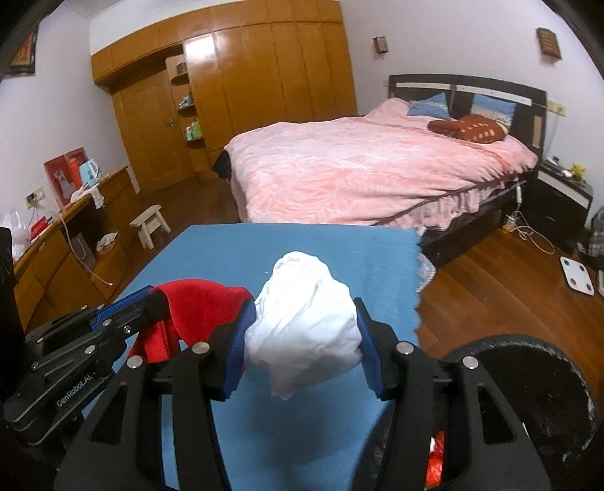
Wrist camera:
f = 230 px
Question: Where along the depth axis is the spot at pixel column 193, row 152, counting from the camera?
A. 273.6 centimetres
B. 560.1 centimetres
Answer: A

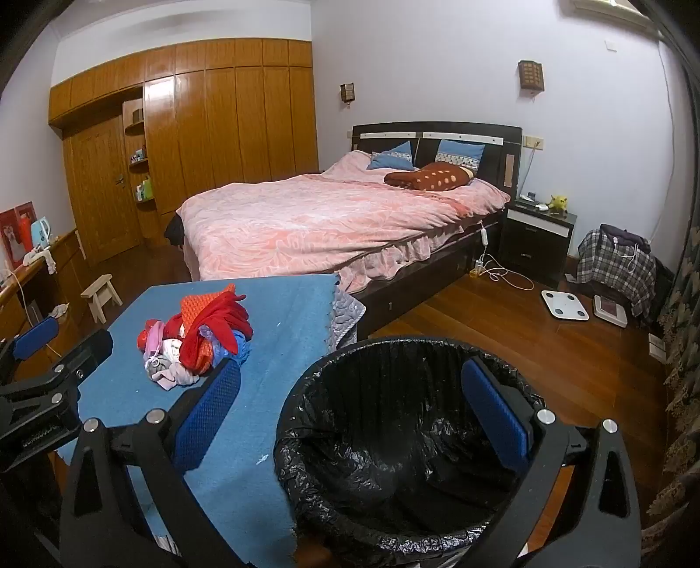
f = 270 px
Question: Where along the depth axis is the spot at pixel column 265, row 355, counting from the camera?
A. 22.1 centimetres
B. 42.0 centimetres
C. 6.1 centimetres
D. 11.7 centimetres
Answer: B

